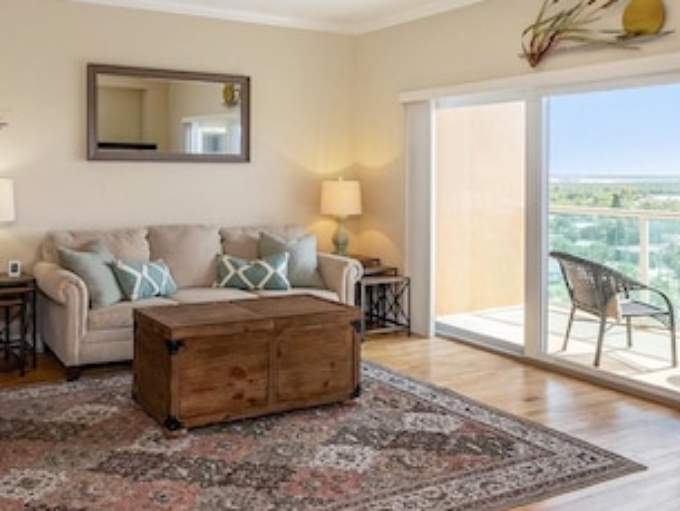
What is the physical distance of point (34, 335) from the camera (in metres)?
4.41

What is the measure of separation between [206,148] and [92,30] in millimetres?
1265

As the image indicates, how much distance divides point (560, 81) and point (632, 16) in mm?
577

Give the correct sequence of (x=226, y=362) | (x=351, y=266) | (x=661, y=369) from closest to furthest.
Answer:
1. (x=226, y=362)
2. (x=661, y=369)
3. (x=351, y=266)

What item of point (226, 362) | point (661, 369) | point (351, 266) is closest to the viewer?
point (226, 362)

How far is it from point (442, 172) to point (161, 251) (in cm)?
231

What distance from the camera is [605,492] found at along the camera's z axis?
2996 millimetres

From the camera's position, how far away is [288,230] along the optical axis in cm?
552

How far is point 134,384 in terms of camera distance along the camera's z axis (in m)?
3.68

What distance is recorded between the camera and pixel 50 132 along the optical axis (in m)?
4.61

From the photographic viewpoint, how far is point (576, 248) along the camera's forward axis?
15.2 ft

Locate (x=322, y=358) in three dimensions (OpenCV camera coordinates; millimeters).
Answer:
(-113, 528, 3702)

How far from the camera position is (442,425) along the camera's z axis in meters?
3.62

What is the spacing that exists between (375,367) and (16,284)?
239 centimetres

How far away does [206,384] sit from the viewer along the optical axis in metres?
3.36

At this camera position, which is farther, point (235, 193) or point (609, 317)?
point (235, 193)

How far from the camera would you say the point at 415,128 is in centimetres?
555

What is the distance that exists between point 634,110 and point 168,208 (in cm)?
328

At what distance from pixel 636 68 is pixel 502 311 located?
6.66 feet

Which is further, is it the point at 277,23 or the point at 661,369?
the point at 277,23

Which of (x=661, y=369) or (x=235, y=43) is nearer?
(x=661, y=369)

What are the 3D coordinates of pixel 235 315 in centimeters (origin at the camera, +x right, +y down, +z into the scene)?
(-56, 30, 356)

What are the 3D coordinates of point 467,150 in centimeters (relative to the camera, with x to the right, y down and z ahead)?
(96, -83, 541)
